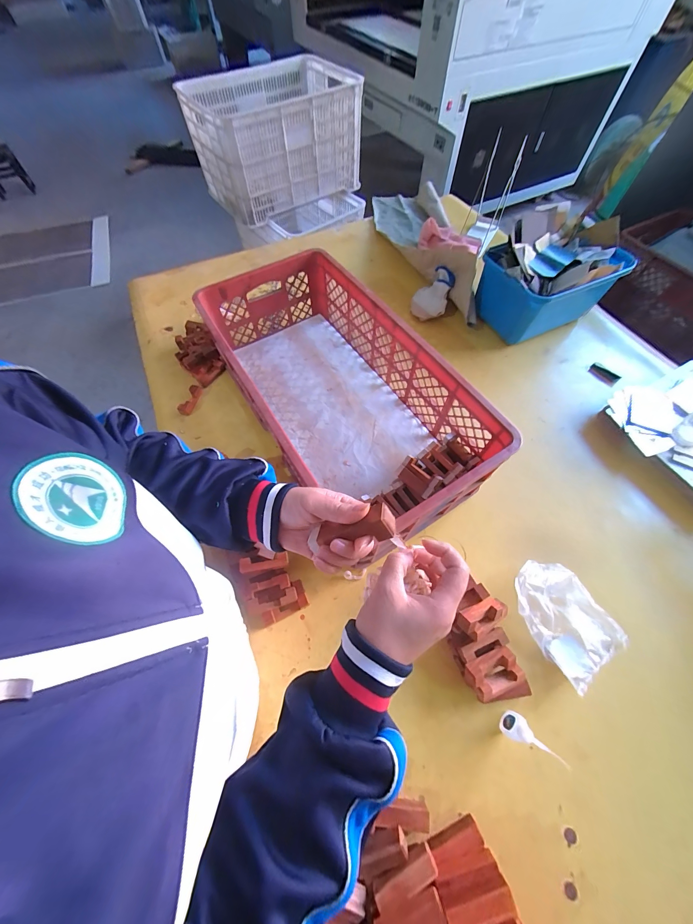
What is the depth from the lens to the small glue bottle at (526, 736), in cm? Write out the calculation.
Opposite edges: (509, 710), (567, 768)
True size across the view ≈ 11.0 cm
Apparent size = √((567 - 509)² + (768 - 710)²) = 82 px
Focal length ≈ 300 px
Distance = focal length × true size / apparent size = 300 × 11.0 / 82 = 40.2 cm
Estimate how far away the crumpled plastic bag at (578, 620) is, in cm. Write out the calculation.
Opposite edges: (520, 569), (604, 665)
True size across the view ≈ 21.5 cm
Apparent size = √((604 - 520)² + (665 - 569)²) = 128 px
Distance = focal length × true size / apparent size = 300 × 21.5 / 128 = 50.4 cm
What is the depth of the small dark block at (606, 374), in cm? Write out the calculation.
Opposite edges: (589, 366), (617, 382)
True size across the view ≈ 8.1 cm
Apparent size = √((617 - 589)² + (382 - 366)²) = 32 px
Distance = focal length × true size / apparent size = 300 × 8.1 / 32 = 75.9 cm
